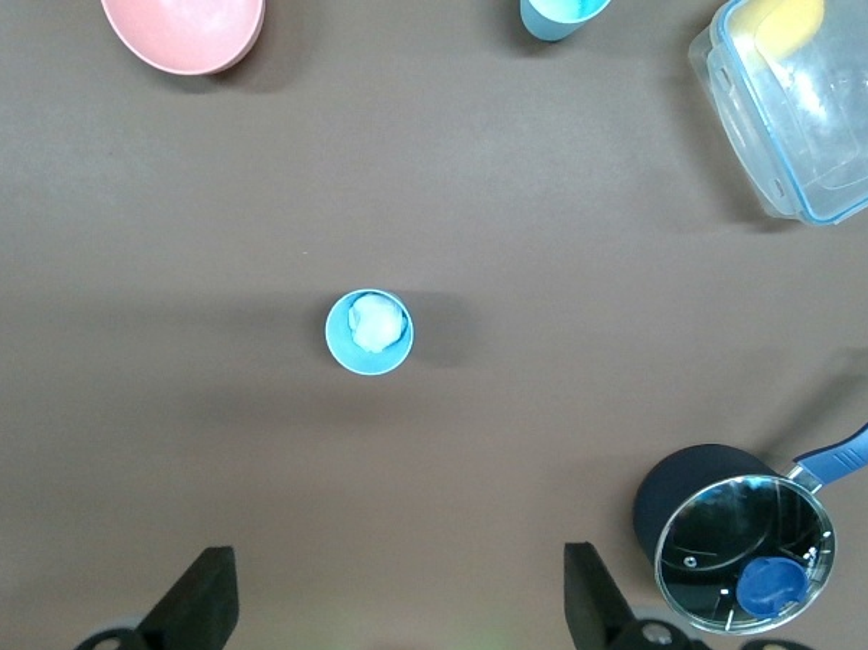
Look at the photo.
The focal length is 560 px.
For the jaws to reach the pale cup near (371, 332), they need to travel 0.053 metres to the left, 0.029 metres up and 0.403 metres forward.
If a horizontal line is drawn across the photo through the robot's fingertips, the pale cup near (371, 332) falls above it.
